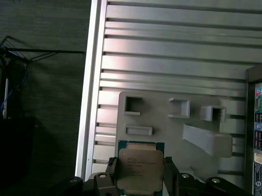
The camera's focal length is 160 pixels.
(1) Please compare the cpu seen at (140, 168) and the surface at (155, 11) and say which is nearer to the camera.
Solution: The cpu seen at (140, 168)
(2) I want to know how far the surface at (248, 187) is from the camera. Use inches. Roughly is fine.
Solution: Around 13 in
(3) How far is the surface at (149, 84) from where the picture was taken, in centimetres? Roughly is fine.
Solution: Around 36 cm
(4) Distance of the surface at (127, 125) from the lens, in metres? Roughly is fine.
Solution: Around 0.33 m
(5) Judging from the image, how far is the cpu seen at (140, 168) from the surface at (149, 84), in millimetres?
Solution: Around 231 mm
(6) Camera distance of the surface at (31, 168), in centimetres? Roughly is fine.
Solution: Around 117 cm
